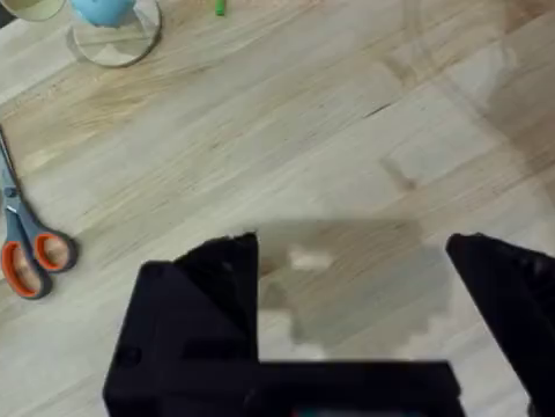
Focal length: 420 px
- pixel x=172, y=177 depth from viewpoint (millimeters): 449
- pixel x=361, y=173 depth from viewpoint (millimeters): 436
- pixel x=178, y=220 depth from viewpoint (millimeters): 442
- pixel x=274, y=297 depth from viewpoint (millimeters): 423
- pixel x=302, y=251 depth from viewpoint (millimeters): 428
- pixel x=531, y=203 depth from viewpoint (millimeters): 420
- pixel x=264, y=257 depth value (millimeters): 429
